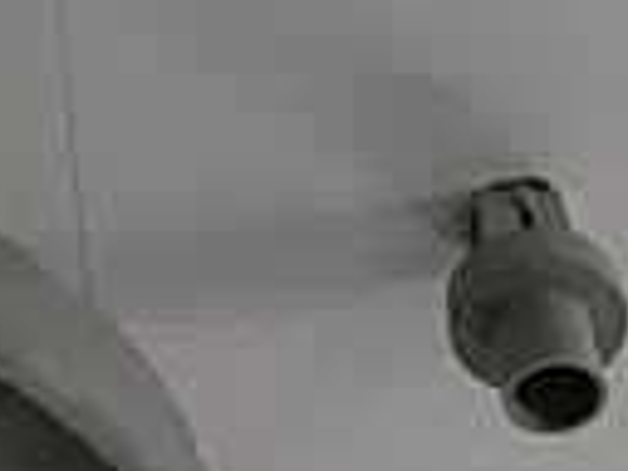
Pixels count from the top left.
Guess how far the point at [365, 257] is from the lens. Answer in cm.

roughly 49.3 cm

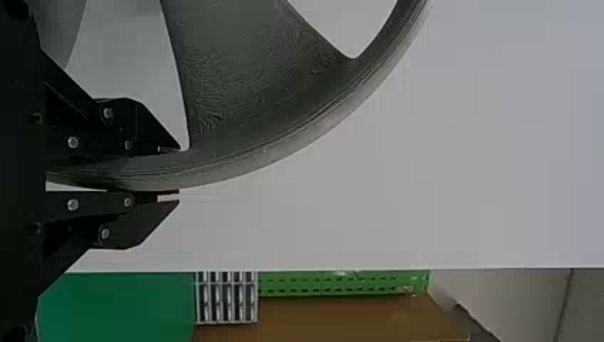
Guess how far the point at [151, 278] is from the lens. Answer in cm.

roughly 68.0 cm

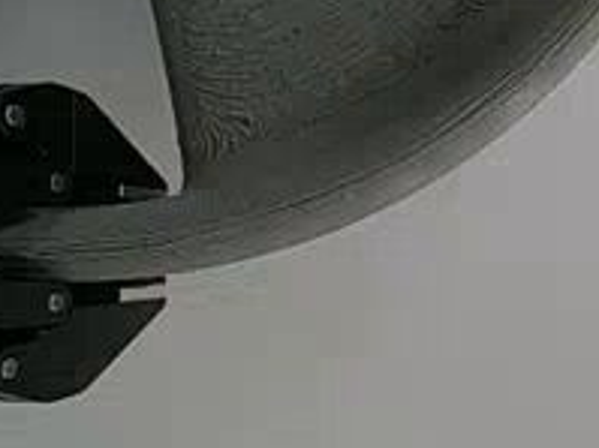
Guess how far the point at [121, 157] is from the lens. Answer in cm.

roughly 14.2 cm

